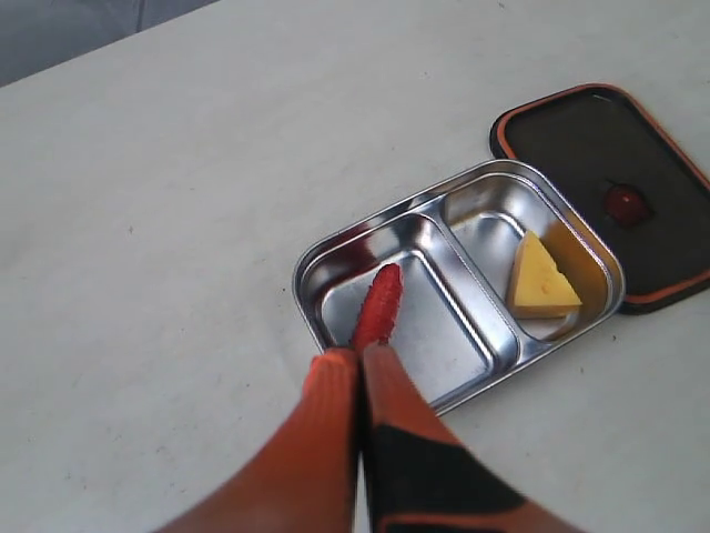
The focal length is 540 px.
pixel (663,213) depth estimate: 19 in
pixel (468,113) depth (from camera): 21 in
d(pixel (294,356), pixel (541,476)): 8 in
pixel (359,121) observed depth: 21 in
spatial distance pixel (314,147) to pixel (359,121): 2 in
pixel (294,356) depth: 17 in
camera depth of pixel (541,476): 15 in
